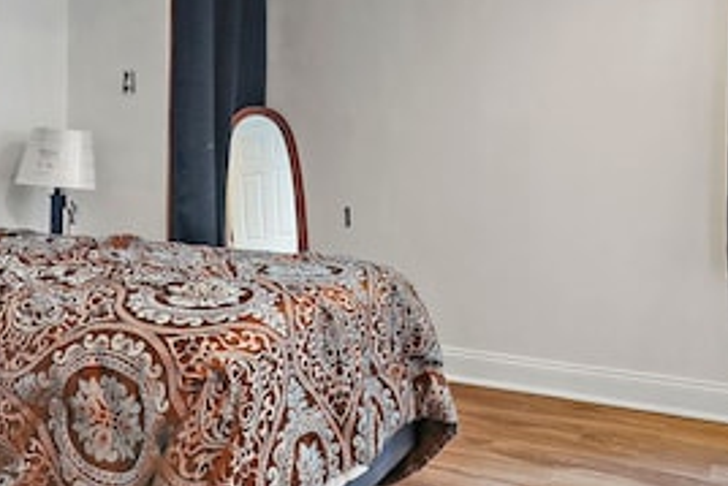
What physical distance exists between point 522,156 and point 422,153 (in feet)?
1.69

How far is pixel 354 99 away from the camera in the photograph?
4.26 metres

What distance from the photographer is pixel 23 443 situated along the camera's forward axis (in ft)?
6.55

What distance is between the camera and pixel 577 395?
3923 mm

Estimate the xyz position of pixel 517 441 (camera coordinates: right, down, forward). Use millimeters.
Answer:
(607, 758, 3406)

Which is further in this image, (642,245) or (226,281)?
(642,245)

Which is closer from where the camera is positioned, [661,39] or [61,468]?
[61,468]

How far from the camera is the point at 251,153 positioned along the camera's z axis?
4298mm

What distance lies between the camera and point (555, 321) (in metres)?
3.95

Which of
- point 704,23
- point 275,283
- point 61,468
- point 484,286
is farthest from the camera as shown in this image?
point 484,286

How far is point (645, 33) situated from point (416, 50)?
110 centimetres

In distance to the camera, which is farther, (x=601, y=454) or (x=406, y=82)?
(x=406, y=82)

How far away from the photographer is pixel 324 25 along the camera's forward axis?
4275mm

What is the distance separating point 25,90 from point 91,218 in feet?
2.22

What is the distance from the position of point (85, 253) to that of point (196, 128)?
50.5 inches

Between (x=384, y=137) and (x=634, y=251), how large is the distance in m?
1.33

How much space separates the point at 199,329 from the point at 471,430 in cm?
185

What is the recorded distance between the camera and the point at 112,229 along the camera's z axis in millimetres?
4110

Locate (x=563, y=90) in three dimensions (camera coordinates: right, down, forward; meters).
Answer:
(0.92, -0.71, 3.77)

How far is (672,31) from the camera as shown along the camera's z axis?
3523 millimetres

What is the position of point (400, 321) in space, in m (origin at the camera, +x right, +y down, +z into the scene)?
(0.12, 0.23, 2.66)

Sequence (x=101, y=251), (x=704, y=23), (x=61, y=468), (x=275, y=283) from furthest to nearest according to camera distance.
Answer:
1. (x=704, y=23)
2. (x=101, y=251)
3. (x=275, y=283)
4. (x=61, y=468)

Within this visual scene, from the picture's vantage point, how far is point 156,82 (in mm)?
3900
